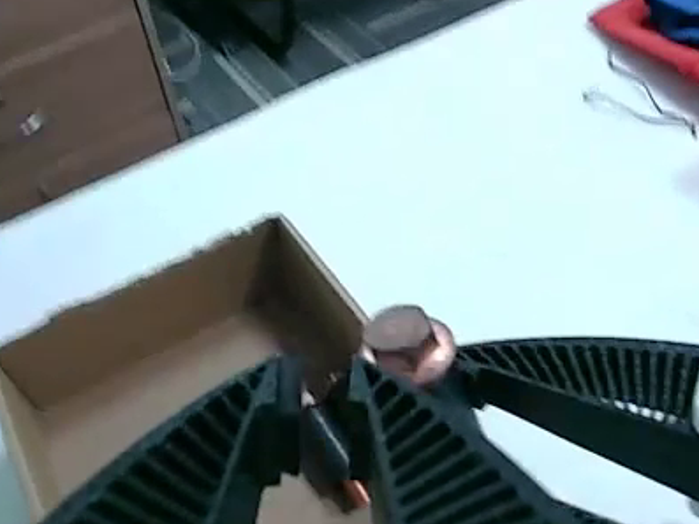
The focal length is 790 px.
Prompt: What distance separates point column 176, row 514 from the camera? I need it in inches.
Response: The camera is 3.7 inches from point column 176, row 514.

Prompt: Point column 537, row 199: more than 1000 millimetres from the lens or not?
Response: no

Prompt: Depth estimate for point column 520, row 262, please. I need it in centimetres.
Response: It's 44.3 centimetres away.

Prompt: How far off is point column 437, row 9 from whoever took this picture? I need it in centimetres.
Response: Somewhere near 222.3 centimetres.

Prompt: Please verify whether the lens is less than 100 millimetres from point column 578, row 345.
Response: no

